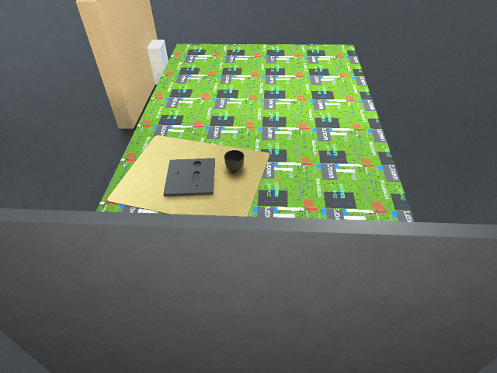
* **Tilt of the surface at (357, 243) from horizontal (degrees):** 90
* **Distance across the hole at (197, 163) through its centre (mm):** 27
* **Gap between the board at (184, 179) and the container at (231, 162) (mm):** 33
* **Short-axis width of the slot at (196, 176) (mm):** 19
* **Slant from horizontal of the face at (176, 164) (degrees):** 0
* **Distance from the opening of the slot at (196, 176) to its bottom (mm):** 7
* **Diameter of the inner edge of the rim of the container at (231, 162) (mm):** 60
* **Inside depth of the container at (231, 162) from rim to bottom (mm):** 28
